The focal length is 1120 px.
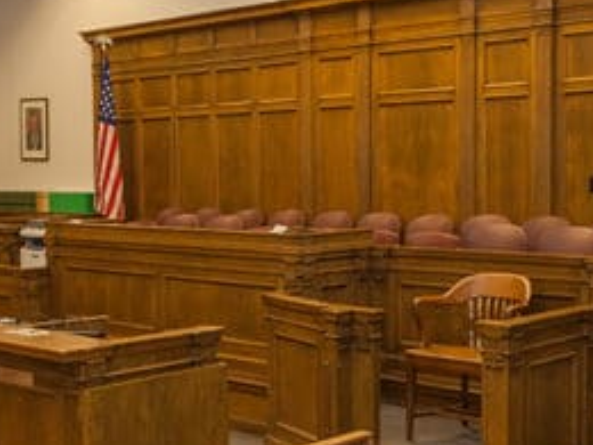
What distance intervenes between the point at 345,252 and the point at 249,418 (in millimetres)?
1034

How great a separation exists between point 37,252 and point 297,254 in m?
2.65

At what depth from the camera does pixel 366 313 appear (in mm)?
4776

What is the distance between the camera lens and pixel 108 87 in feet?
34.7

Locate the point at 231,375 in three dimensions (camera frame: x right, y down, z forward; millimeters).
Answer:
(-355, 827, 6060)

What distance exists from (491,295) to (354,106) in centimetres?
373

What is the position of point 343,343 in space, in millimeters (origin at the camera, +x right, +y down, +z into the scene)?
(196, 514, 4787)

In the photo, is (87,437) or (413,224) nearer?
(87,437)

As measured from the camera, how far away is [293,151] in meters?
9.44

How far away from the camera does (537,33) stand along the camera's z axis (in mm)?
7780

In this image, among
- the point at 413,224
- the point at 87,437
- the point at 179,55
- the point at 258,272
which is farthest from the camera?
the point at 179,55

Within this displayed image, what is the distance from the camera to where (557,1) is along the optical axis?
772 centimetres

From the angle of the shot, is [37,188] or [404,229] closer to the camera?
[404,229]

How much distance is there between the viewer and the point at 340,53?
29.6 feet

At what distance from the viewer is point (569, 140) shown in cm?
776

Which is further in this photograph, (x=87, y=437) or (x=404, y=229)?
(x=404, y=229)

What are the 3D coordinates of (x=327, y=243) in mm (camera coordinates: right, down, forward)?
(161, 110, 6015)

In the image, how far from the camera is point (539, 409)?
463cm

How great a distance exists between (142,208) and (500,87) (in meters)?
4.08

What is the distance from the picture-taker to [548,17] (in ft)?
25.3

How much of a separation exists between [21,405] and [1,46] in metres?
8.65

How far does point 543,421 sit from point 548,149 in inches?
136

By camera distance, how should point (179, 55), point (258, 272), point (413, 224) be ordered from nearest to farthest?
point (258, 272) → point (413, 224) → point (179, 55)
